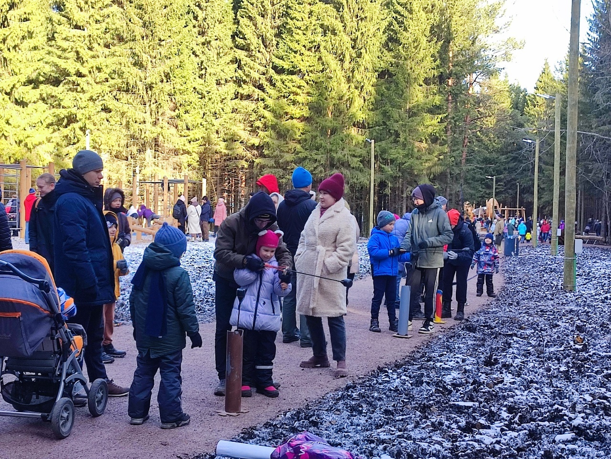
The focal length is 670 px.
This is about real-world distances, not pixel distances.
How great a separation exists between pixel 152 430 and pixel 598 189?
60.1m

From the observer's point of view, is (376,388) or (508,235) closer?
(376,388)

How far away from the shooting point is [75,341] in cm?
578

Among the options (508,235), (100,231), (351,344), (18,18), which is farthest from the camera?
(18,18)

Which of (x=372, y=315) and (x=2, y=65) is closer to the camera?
(x=372, y=315)

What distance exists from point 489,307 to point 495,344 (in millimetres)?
4499

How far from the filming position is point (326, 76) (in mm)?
50281

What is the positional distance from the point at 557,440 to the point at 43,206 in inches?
225

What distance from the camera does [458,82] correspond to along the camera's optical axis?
2382 inches

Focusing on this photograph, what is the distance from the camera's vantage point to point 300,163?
5069 centimetres

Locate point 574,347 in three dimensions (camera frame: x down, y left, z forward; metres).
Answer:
(1.68, -3.83, 9.49)

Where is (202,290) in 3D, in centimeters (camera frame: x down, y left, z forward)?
(138, 232, 1497)

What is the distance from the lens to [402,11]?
56.6m

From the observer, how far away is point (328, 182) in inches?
319

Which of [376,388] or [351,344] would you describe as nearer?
[376,388]

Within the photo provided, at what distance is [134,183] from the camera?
33781 millimetres

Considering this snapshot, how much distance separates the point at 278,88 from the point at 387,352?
43891 millimetres

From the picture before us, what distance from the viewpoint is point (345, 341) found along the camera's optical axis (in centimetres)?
801

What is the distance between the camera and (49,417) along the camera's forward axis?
5328 millimetres

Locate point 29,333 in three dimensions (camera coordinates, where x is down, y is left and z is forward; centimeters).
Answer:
(82, 217, 525)

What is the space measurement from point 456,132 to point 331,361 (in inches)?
2218

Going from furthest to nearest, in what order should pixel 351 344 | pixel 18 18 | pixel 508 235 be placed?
pixel 18 18 → pixel 508 235 → pixel 351 344

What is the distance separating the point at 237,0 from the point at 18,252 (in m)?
58.4
